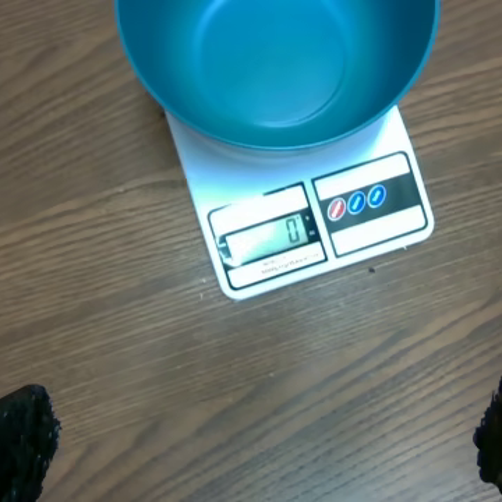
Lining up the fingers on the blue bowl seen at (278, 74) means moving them 0.1 centimeters to the right and 4.7 centimeters up.
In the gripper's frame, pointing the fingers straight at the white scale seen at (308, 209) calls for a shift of 2.1 centimeters to the right and 3.6 centimeters down.
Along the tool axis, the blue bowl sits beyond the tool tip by 24.6 centimeters.
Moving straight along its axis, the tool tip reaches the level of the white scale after 21.4 centimeters.
